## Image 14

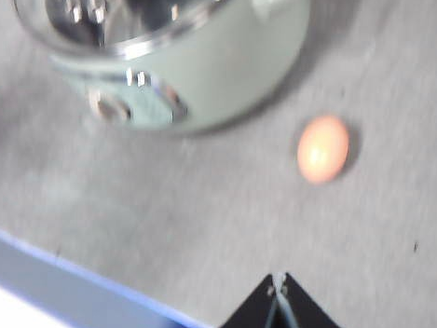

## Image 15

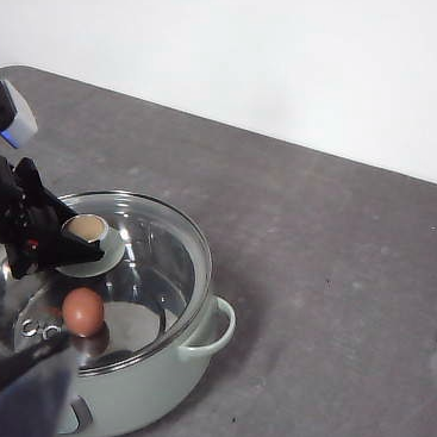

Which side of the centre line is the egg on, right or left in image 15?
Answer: left
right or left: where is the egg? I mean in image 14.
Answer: right
